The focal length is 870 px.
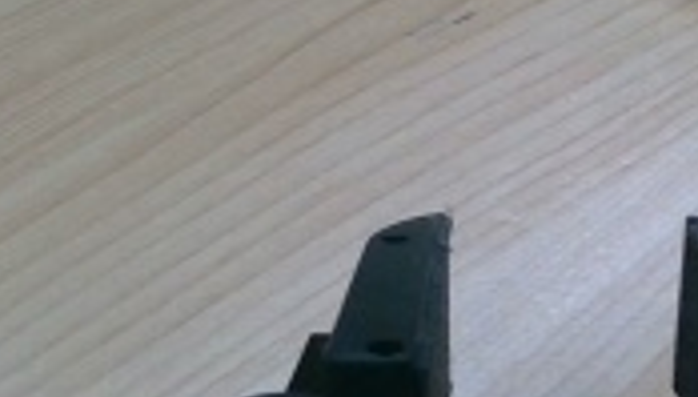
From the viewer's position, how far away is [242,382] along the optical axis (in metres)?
0.163

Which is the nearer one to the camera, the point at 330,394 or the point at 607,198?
the point at 330,394

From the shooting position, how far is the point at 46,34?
0.232 meters

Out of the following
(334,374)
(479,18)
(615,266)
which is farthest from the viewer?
(479,18)

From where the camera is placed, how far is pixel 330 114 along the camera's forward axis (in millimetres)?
203

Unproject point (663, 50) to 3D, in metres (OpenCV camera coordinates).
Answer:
(0.077, -0.036, 0.205)

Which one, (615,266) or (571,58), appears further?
(571,58)

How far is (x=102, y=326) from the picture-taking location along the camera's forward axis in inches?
6.87

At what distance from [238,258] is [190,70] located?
2.30 inches

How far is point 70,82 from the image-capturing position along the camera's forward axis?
0.219m

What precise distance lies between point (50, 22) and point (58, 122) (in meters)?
0.036

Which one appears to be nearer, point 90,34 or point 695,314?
point 695,314

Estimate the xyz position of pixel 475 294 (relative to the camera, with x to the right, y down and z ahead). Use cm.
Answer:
(2.5, 1.9, 16.8)

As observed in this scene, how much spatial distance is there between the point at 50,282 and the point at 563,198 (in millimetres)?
105

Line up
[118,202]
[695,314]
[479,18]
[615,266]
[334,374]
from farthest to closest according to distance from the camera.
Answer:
1. [479,18]
2. [118,202]
3. [615,266]
4. [695,314]
5. [334,374]

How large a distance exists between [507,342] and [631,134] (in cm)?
6.1

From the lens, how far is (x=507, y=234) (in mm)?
177

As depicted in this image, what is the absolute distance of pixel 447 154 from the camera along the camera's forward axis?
192mm

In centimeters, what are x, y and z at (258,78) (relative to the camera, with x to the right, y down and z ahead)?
(-2.0, -2.8, 21.3)

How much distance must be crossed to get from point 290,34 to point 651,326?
11.5 cm

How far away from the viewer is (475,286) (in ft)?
0.557

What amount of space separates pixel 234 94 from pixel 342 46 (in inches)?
1.14

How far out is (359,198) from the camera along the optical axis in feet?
0.614
